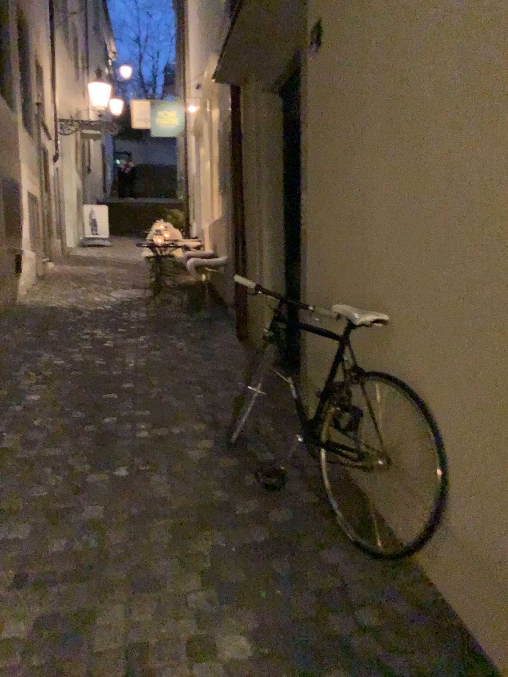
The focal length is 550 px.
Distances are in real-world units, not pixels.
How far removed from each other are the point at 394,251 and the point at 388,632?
1.29 m

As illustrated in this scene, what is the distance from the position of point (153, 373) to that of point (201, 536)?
7.13ft

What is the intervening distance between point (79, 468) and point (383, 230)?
181 centimetres

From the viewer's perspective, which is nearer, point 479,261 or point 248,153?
point 479,261

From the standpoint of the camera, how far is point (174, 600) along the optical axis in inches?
72.1

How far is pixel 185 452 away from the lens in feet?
9.50

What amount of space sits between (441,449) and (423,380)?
24cm

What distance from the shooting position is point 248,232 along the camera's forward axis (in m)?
4.60

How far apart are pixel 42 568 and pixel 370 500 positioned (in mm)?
1293

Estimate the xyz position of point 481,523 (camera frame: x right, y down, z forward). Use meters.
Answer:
(0.66, 0.55, 1.59)

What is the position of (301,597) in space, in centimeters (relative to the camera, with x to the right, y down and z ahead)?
(16, 88, 183)

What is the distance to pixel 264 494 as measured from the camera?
2.46 m

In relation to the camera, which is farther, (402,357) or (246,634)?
(402,357)

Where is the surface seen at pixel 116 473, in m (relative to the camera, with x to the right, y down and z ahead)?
(-0.66, 0.68, 2.67)

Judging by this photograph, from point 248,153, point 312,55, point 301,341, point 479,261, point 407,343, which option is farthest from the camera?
point 248,153

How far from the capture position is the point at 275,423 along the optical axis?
3250mm

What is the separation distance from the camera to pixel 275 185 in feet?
14.5

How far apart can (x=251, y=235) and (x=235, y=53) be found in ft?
4.44

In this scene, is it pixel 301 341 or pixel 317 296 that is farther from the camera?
pixel 301 341

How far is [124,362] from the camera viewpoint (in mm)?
4445

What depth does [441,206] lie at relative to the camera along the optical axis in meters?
1.73

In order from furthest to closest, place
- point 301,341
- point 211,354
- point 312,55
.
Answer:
point 211,354, point 301,341, point 312,55

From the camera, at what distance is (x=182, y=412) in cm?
344
